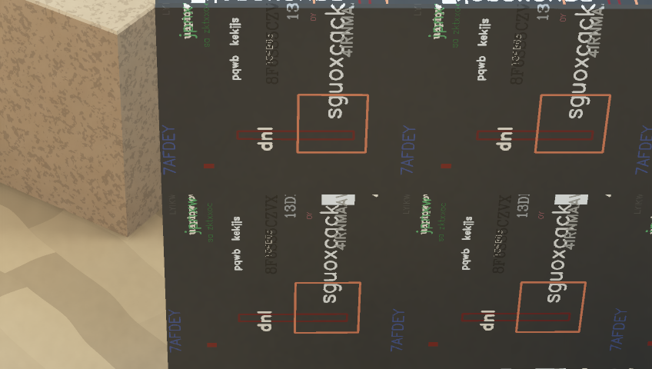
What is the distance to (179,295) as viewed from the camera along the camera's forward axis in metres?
0.537

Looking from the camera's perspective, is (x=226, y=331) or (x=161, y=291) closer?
(x=226, y=331)

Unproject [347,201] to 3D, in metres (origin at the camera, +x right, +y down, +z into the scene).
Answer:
(0.006, 0.004, 0.519)

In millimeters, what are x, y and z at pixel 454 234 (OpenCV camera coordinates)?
(35, 13, 527)

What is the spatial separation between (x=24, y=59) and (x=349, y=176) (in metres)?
0.208

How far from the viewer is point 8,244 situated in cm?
70.0

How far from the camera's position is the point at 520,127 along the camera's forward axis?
1.662ft

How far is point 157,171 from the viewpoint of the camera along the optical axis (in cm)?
70.5

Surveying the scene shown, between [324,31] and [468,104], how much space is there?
4.4cm

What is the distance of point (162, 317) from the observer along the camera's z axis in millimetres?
670

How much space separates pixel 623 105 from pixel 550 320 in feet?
0.244

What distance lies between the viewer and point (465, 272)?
1.756ft

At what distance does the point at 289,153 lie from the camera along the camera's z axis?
1.671 feet

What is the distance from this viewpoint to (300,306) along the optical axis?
0.541m

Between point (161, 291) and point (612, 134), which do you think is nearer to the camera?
point (612, 134)

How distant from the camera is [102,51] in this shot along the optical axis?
660mm

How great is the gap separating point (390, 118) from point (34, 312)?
0.213 m

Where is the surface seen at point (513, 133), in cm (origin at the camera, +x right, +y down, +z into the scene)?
(4.9, -1.3, 50.8)

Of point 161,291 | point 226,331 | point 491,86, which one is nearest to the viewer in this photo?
point 491,86

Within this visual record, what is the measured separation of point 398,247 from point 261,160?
0.048 m

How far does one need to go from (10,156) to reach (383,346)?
220 mm

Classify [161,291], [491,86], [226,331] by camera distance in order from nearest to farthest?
[491,86], [226,331], [161,291]
